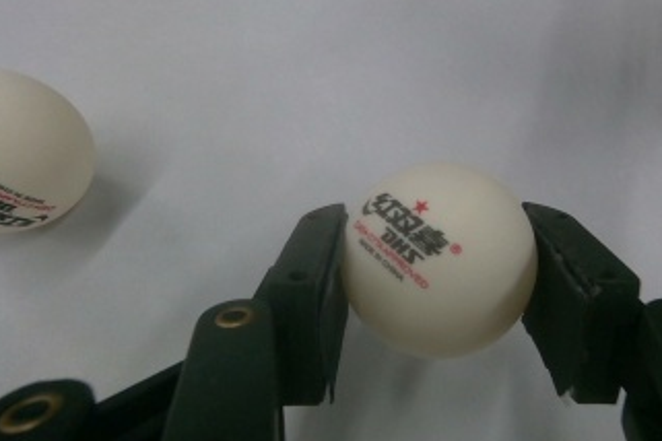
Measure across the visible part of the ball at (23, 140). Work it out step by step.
True size ~ 3.6 cm
Edge pixels: (23, 75), (23, 229)
Size in the image = 229 - 75 = 154 px
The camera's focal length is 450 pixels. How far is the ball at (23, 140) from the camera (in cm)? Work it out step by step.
Distance from the camera = focal length * true size / size in the image = 450 * 3.6 / 154 = 10.5 cm
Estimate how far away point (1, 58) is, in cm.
14.9
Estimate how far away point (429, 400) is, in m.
0.115
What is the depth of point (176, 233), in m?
0.127
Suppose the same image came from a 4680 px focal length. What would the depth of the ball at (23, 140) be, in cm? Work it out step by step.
Distance from the camera = focal length * true size / size in the image = 4680 * 3.6 / 154 = 109.4 cm
